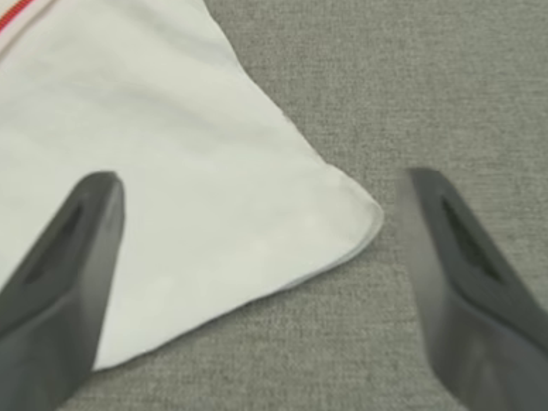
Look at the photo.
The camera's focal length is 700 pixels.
point (325, 158) depth estimate	0.20 meters.
depth at point (516, 322)	0.08 meters.
point (445, 124) depth (from camera)	0.21 meters.
depth separation point (310, 124) to point (541, 10)	0.04 meters.
camera-to-point (495, 311) distance	0.08 meters.
